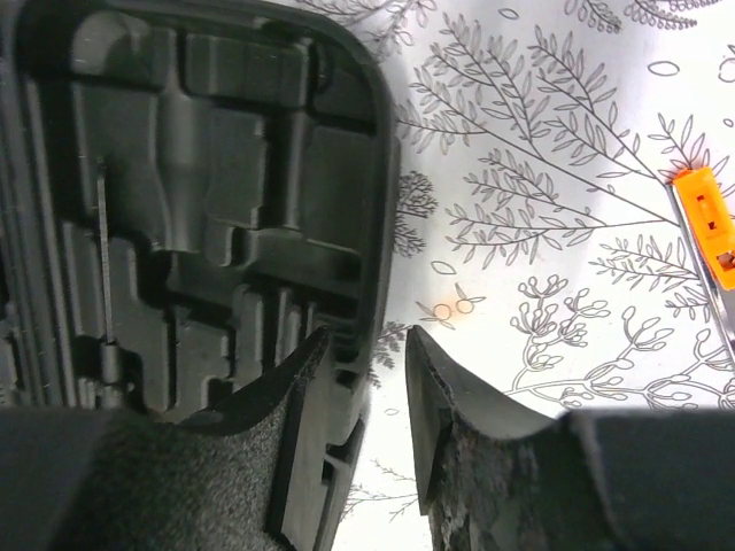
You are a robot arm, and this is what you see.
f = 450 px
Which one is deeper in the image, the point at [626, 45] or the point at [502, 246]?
the point at [502, 246]

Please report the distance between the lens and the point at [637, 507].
approx. 3.0 cm

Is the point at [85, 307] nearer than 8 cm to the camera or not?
no

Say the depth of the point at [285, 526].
approx. 7.2 cm

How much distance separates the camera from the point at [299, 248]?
approx. 16.9 cm

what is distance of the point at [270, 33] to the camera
approx. 14.3 cm

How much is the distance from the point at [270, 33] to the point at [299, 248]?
approx. 7.2 cm

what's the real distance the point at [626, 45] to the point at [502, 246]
approx. 6.9 cm

